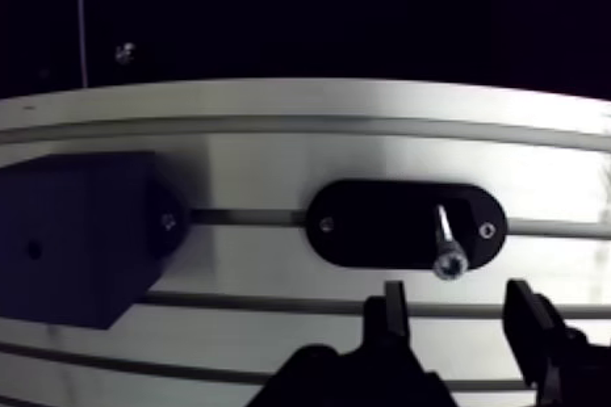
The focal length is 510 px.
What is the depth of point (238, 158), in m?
0.256
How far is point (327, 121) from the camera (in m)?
0.255
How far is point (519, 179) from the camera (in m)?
0.258
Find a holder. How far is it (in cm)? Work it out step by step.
Pixel: (379, 226)
Edges: (304, 218), (507, 236)
Span in the image = sqrt((507 - 304)**2 + (236 - 218)**2) = 204 px
Actual span ~ 10.5 cm
Depth = focal length * actual span / span in the image = 510 * 10.5 / 204 = 26.2 cm
